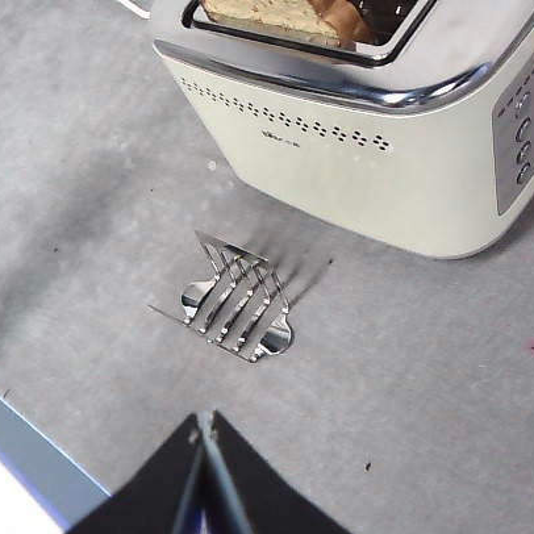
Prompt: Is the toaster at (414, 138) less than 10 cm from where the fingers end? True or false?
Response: False.

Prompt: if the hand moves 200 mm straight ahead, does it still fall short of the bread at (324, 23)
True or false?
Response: True.

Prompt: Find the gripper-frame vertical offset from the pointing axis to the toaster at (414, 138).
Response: Up 4.5 cm.

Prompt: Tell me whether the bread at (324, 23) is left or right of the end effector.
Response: right

